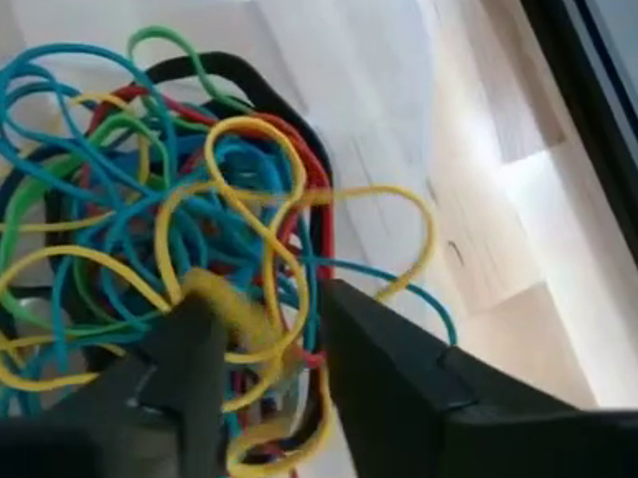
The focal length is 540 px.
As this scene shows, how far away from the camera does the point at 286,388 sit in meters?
0.150

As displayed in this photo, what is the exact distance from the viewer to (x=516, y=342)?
251 mm

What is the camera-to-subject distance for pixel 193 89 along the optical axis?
18.2 cm

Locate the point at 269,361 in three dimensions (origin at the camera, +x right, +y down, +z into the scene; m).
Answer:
(-0.013, 0.031, 0.135)

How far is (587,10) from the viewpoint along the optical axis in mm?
270

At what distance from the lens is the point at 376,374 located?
83 mm

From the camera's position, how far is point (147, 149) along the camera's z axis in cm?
15.0

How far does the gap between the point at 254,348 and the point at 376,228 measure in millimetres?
111

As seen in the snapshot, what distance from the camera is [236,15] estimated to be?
0.218 m

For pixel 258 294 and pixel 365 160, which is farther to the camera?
pixel 365 160

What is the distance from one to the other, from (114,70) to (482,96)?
167 millimetres

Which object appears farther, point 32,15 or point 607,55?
point 607,55

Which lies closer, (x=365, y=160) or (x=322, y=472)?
(x=322, y=472)

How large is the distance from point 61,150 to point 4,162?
0.050m

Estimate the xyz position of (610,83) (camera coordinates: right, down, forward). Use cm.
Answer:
(13.5, -7.3, 27.2)

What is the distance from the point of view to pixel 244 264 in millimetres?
143

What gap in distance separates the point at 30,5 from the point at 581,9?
0.812 ft
